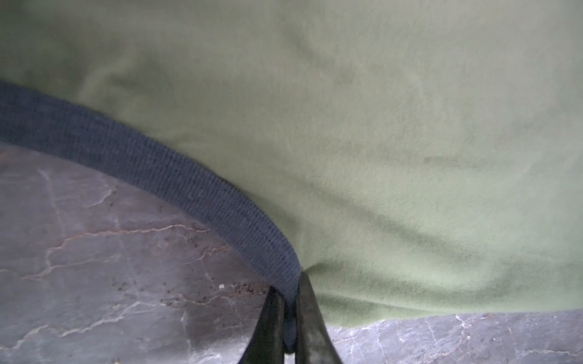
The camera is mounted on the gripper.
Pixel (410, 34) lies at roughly 0.089 meters from the camera.
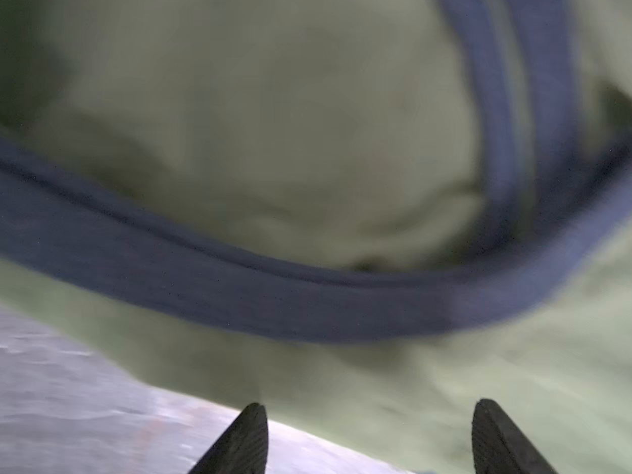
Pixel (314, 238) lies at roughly 0.116 meters from the camera.
